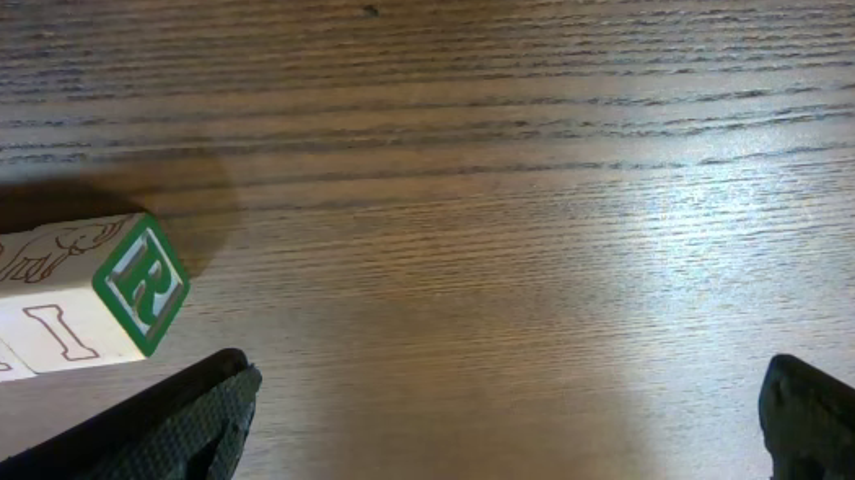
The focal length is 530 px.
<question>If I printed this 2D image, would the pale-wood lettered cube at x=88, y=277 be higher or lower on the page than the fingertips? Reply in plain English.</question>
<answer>In the 2D image, the pale-wood lettered cube at x=88, y=277 appears higher than the fingertips.</answer>
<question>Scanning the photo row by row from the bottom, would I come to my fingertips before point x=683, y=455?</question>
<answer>No.</answer>
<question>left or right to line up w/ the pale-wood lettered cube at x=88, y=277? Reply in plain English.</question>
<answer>I'm going with left.</answer>
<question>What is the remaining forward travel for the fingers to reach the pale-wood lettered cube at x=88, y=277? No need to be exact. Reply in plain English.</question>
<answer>That'd be 0.03 m.</answer>
